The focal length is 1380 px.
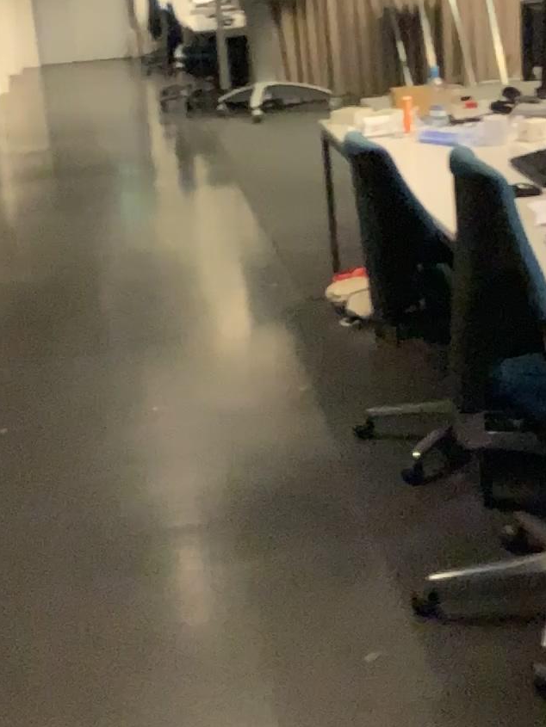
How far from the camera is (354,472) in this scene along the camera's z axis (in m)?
3.99

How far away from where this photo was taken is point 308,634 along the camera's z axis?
3127 mm

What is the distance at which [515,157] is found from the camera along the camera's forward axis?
439cm

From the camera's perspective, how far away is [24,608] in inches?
133

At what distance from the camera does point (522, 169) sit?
13.7 feet

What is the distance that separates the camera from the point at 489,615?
304cm

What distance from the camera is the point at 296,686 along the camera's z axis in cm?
293
